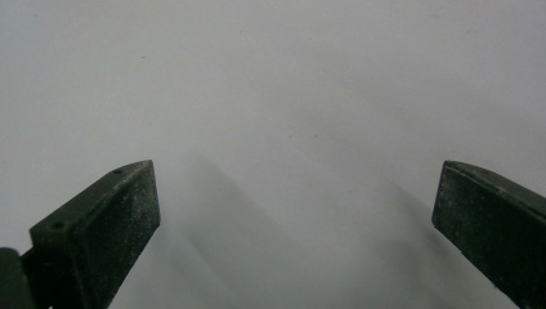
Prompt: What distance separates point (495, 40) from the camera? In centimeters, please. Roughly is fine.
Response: That's 13 centimeters.

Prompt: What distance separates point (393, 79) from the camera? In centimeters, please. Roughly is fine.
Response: That's 12 centimeters.

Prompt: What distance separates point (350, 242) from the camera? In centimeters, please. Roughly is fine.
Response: That's 10 centimeters.

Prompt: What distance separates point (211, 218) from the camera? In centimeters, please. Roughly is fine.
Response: That's 11 centimeters.

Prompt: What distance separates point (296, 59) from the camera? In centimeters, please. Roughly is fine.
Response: That's 13 centimeters.

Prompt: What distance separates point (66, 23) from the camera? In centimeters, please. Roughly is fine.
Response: That's 16 centimeters.

